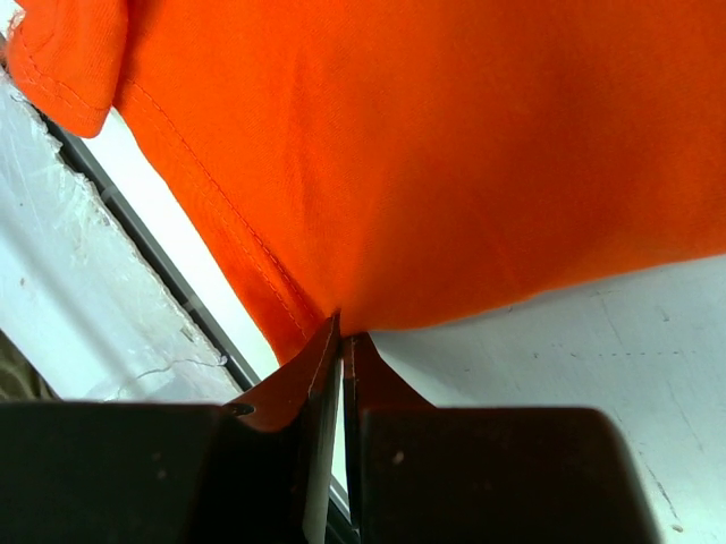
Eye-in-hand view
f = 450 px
Question: What is the distance between the spot at x=297, y=146 and the spot at x=382, y=273, measured point to point in inches? Answer in a sentence.
Answer: The spot at x=297, y=146 and the spot at x=382, y=273 sit about 1.6 inches from each other.

Question: What is the distance between the spot at x=436, y=264 and the spot at x=182, y=248, measured point to point in inches? Answer in a sentence.
Answer: The spot at x=436, y=264 and the spot at x=182, y=248 sit about 5.0 inches from each other.

Question: What is the distance between the spot at x=213, y=294 and the spot at x=448, y=255, measured point to point in inches? Answer in a sentence.
Answer: The spot at x=213, y=294 and the spot at x=448, y=255 sit about 5.0 inches from each other.

Question: Estimate the distance from the camera to the spot at x=213, y=294. (Unit: inches) Answer in a sentence.
Answer: The spot at x=213, y=294 lies at roughly 7.8 inches from the camera.

